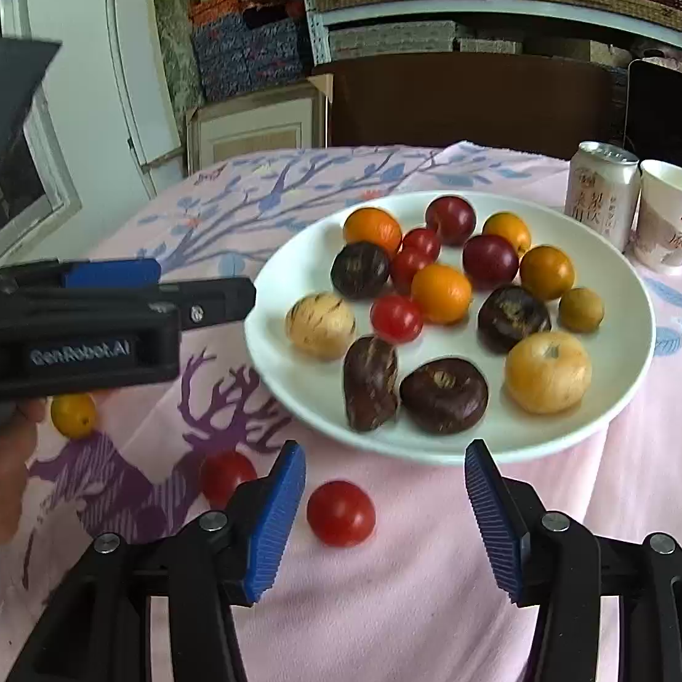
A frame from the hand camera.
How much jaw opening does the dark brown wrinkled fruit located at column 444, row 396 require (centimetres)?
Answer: 3.8
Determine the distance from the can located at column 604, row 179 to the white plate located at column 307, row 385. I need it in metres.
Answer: 0.262
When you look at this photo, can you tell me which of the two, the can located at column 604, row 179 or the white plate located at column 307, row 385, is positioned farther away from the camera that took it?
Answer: can
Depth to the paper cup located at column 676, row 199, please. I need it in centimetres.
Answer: 20.6
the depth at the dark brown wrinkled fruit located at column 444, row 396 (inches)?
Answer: 6.6
